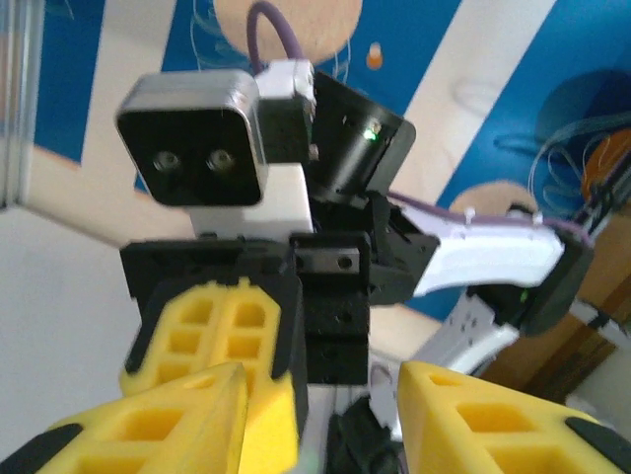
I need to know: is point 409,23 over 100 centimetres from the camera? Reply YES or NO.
NO
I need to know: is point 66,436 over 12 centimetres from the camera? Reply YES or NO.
NO
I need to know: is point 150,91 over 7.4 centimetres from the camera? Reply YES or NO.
YES
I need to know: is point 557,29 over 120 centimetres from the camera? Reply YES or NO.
NO
